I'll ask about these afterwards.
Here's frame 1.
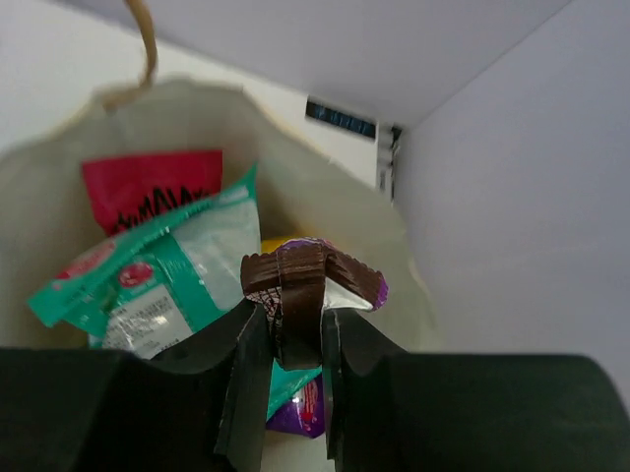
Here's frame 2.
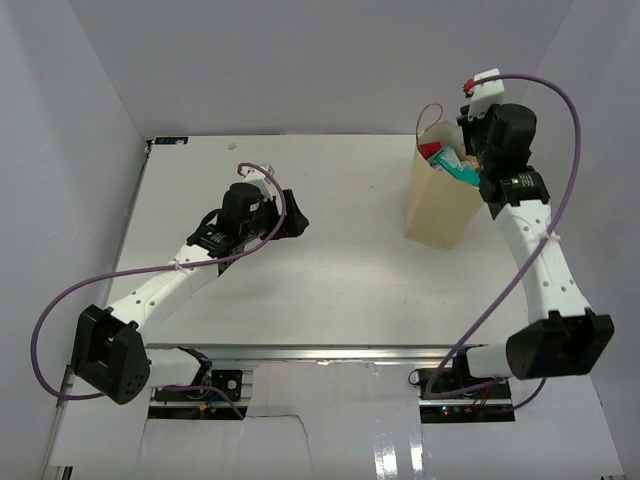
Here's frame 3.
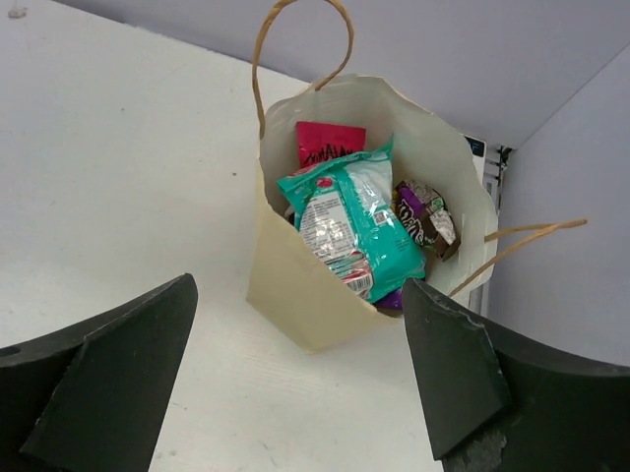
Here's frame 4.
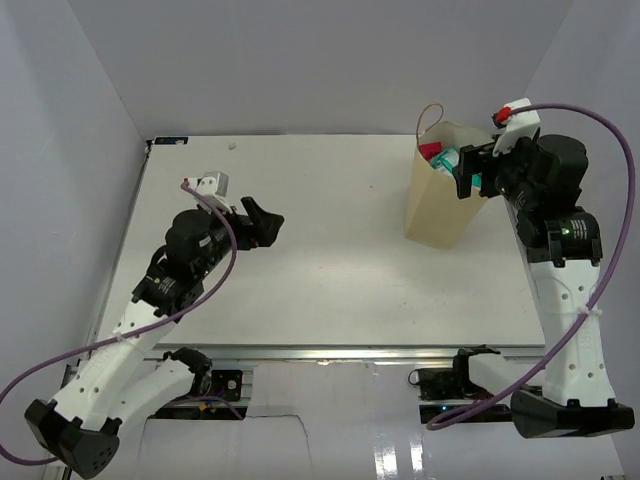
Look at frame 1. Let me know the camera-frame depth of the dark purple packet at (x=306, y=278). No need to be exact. About 12 cm
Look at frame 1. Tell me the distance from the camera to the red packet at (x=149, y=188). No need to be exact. About 21 cm
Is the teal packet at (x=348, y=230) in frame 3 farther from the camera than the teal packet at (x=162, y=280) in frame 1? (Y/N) Y
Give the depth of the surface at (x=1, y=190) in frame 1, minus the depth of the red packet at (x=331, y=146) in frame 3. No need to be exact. -25 cm
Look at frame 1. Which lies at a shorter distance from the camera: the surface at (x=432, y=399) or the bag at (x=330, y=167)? The surface at (x=432, y=399)
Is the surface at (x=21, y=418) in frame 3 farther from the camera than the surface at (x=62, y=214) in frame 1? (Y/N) N
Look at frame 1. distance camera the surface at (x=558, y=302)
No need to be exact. About 32 cm
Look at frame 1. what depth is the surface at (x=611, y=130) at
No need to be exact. About 31 cm
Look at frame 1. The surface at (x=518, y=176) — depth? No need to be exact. About 39 cm
